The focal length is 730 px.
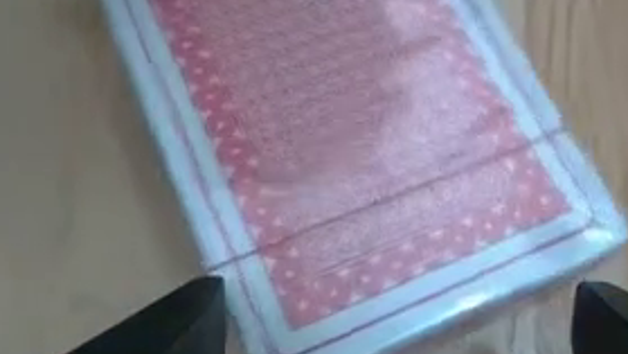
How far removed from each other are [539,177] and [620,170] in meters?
0.028

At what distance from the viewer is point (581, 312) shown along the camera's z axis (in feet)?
0.338

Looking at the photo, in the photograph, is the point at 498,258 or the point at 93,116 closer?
the point at 498,258

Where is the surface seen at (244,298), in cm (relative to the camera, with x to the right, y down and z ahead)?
(-1.1, 1.9, 11.6)

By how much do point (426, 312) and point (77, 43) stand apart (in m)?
0.088

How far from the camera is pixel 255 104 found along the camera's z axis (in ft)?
0.423

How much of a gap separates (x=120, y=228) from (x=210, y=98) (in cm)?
3.0

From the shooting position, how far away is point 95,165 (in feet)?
0.459

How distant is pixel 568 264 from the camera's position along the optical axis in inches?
4.92

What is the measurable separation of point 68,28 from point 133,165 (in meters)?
0.034

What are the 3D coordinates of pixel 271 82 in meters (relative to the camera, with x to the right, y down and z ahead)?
(-0.008, -0.017, 0.131)

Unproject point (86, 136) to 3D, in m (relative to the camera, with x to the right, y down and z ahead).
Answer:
(-0.044, -0.008, 0.142)

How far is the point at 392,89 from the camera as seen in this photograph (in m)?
0.131

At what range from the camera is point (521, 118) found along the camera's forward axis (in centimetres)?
13.0

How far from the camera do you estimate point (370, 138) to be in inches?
5.00

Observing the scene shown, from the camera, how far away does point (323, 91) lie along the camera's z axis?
130mm

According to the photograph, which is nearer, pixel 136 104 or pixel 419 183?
pixel 419 183

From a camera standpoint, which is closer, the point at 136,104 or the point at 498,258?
the point at 498,258

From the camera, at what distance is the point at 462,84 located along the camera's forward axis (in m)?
0.132

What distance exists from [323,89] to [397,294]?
0.039 m

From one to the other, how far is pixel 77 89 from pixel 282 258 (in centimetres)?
5.8
